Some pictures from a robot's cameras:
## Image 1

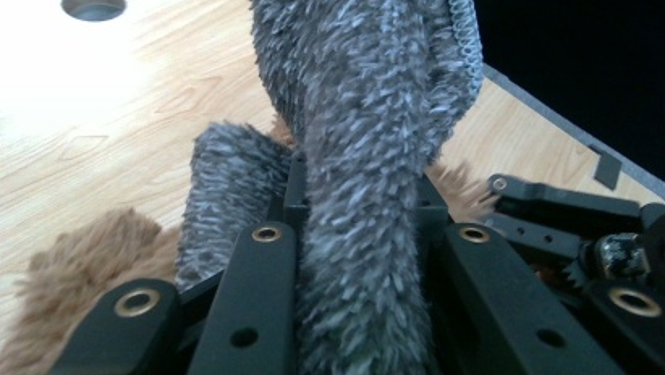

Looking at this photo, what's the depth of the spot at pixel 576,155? The depth is 34.4 cm.
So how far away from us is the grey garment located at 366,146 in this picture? Roughly 7.3 cm from the viewpoint.
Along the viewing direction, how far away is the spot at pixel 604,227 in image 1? The depth is 13.7 cm.
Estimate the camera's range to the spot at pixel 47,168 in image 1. I'd estimate 21.9 cm.
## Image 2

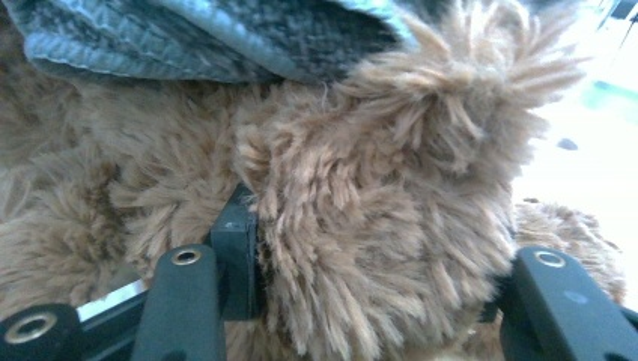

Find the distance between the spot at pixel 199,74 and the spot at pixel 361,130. Roughly 4.7 cm in a straight line.
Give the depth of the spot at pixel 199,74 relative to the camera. Estimated at 8.7 cm.
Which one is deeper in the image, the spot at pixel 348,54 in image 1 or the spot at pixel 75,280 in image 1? The spot at pixel 75,280 in image 1 is more distant.
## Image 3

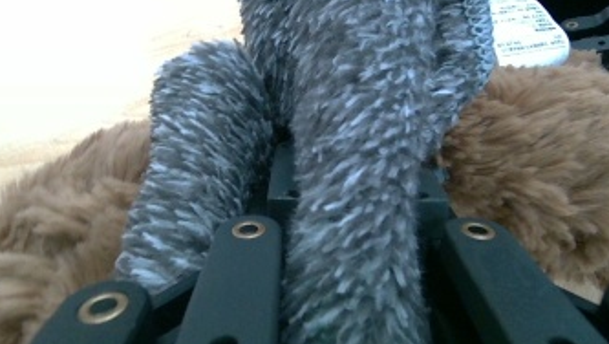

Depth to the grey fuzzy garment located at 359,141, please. The depth is 7.5 cm.
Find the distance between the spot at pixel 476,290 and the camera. The camera is 6.2 cm from the spot at pixel 476,290.
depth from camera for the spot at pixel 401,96 I'd estimate 7.8 cm.
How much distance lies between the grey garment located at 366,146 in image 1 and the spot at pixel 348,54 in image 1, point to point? Straight line: 2.2 cm.
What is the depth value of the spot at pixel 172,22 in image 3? Roughly 30.7 cm from the viewpoint.
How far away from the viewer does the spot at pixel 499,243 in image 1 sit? 7.4 cm from the camera.
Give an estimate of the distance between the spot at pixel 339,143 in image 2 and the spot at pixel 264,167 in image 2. Straight line: 2.0 cm.
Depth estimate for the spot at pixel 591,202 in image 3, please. Approximately 11.7 cm.
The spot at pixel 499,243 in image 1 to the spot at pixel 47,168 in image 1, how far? 26.2 cm or so.
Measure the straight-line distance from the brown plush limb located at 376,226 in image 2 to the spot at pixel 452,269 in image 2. Straight line: 1.8 cm.
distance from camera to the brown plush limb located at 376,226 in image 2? 7.2 cm from the camera.
